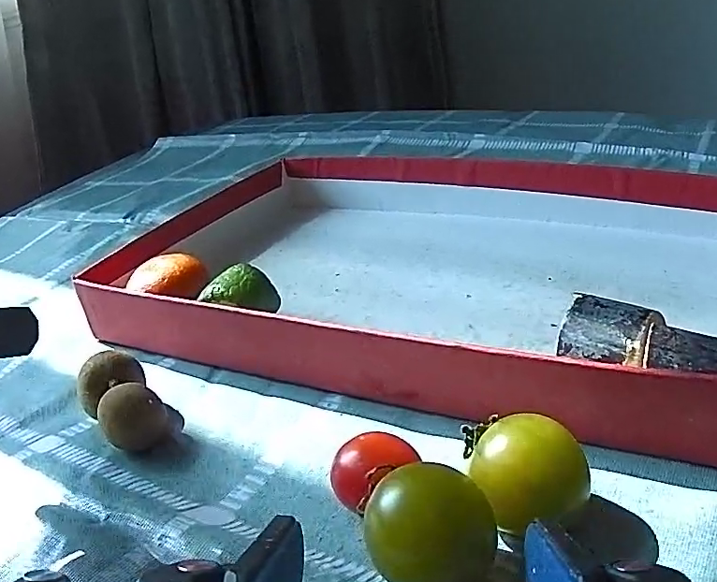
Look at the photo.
Estimate depth: the green fruit near <239, 285>. No need to be exact. 301 mm
Compute the depth of the red box near <421, 359> in camera coordinates. No need to be exact. 231 mm
From where this photo was taken, how far away is the yellow tomato near <528, 472>? No need to be exact. 170 mm
What's the distance from my viewpoint to the green tomato near <430, 532>? No need to be exact. 157 mm
